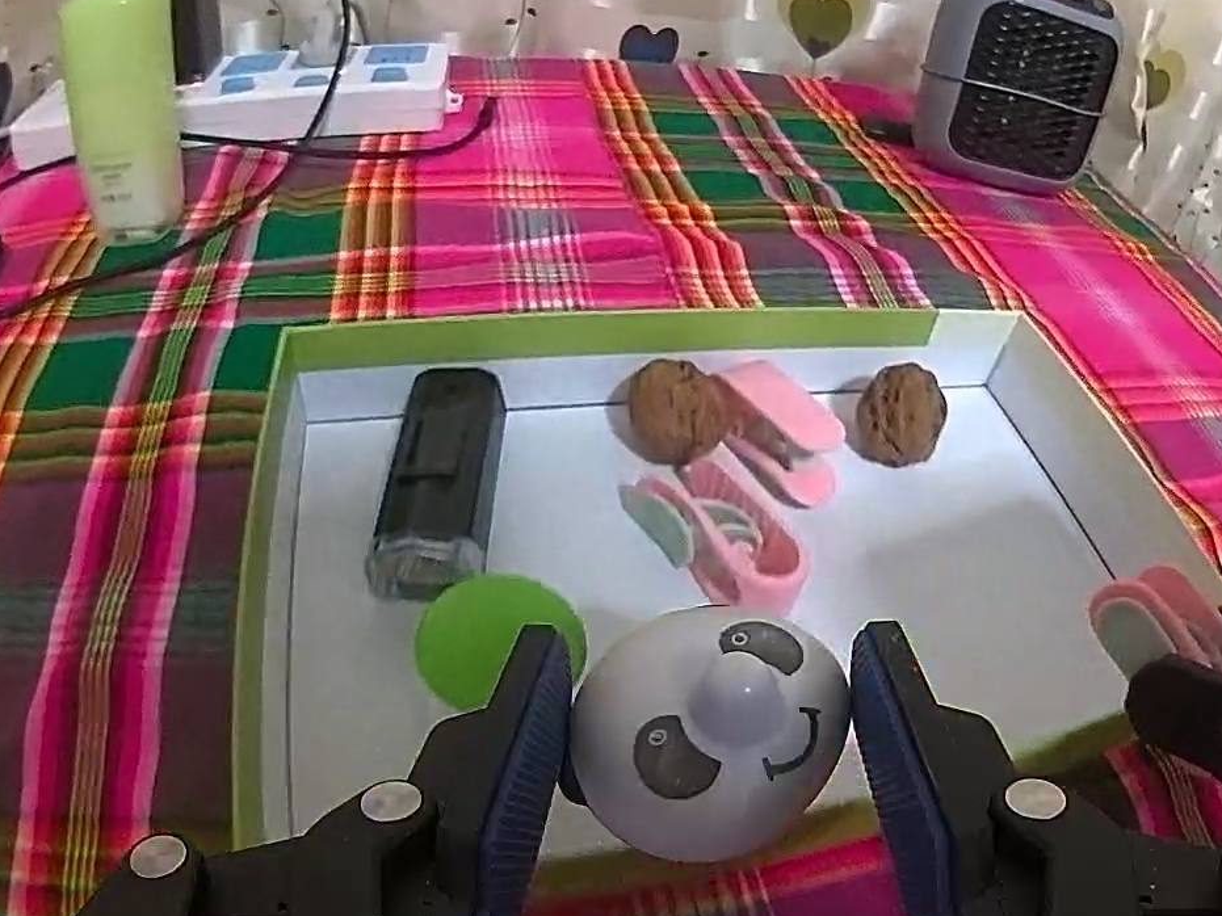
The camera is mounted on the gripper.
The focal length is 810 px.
Operator: Which side of centre, right or left, is the only one the power strip is present in?
Robot: left
Operator: To slide the green bottle at (118, 75) away from the centre of the photo, which side of it should you push on, left or right?
Robot: right
Operator: From the camera's view, to catch the power strip before it topples sideways into the grey-white panda-face ball, put the support on its right or left side?
Robot: right
Operator: Which half of the photo, right or left, would you crop off to keep the green bottle at (118, 75)?
Robot: right
Operator: Sweeping a ruler's edge bottom-to-top across the picture, which object does it meet first, the power strip or the grey-white panda-face ball?
Robot: the grey-white panda-face ball
